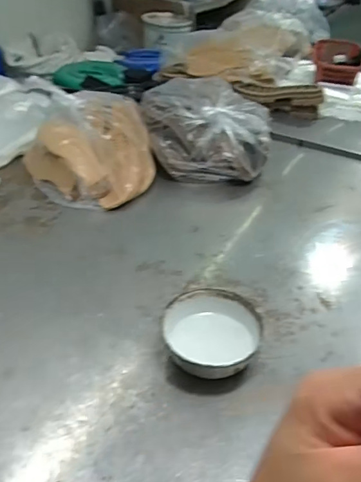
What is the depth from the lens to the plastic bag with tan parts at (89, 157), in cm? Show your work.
Edge pixels: (23, 159), (153, 159)
Actual span parallel to the image plane ≈ 29.1 cm
Span in pixels = 153 − 23 = 130 px
Focal length ≈ 470 px
Depth = focal length × actual span ÷ span in pixels = 470 × 29.1 ÷ 130 = 105.2 cm
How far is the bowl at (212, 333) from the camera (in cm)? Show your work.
Edge pixels: (161, 332), (262, 332)
Actual span parallel to the image plane ≈ 15.2 cm
Span in pixels = 262 − 161 = 101 px
Depth = focal length × actual span ÷ span in pixels = 470 × 15.2 ÷ 101 = 70.7 cm
